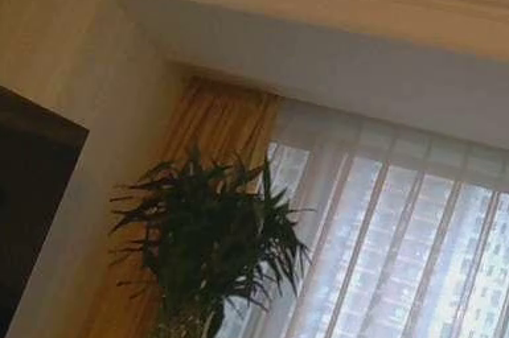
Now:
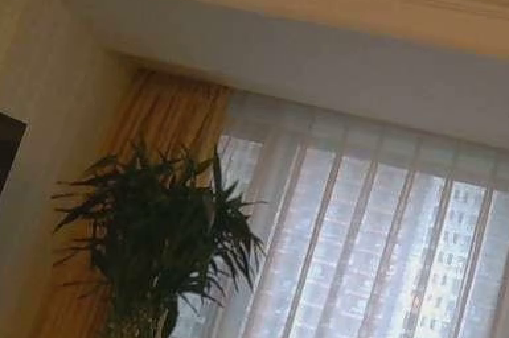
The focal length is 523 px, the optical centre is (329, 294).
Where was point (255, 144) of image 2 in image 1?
[303, 152]
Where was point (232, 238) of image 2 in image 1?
[278, 244]
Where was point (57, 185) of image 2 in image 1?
[115, 188]
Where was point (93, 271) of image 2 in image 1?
[144, 272]
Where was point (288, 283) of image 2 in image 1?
[326, 289]
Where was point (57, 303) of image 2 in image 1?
[108, 301]
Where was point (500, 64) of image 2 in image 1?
out of view
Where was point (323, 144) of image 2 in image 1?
[370, 153]
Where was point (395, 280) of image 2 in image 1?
[435, 290]
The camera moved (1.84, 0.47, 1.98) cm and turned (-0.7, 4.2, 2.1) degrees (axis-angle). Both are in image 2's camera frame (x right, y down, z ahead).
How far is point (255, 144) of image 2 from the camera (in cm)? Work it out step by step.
Match in image 1: (303, 152)
Lens distortion: small
Without the rotation = (303, 152) rotated by (0.7, -4.2, -2.1) degrees = (259, 146)
Shift in x = 259 - 255 = 4 px, too small to triangulate
Estimated depth ≈ 273.6 cm
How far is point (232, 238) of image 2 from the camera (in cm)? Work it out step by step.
Match in image 1: (278, 244)
Lens distortion: small
Without the rotation = (278, 244) rotated by (0.7, -4.2, -2.1) degrees = (237, 240)
Shift in x = 237 - 232 = 5 px, too small to triangulate
Estimated depth ≈ 208.5 cm
